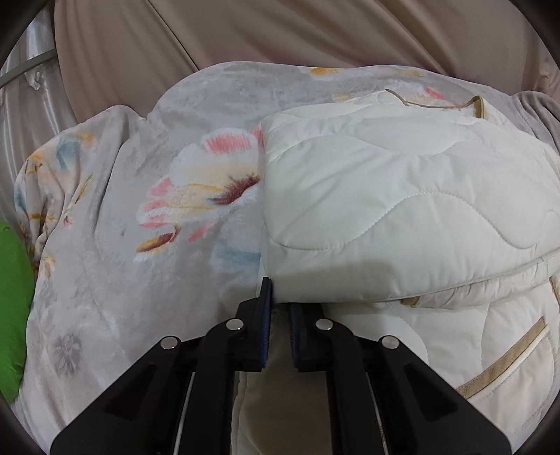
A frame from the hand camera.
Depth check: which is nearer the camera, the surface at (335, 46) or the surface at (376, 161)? the surface at (376, 161)
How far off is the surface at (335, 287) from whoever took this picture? 3.5 inches
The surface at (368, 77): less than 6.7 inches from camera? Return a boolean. false
